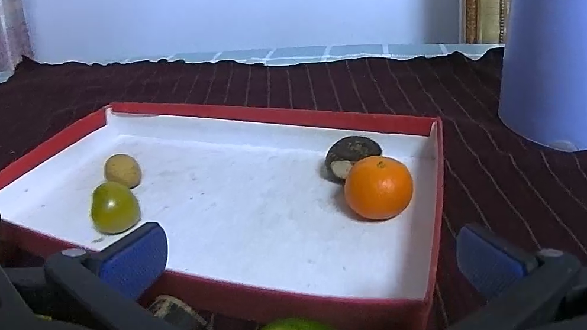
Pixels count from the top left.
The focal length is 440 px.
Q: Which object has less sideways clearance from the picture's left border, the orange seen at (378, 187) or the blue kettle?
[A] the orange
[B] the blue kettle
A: A
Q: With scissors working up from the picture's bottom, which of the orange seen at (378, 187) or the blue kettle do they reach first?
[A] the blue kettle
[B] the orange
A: B
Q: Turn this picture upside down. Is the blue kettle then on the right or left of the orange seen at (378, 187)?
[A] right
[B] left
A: B
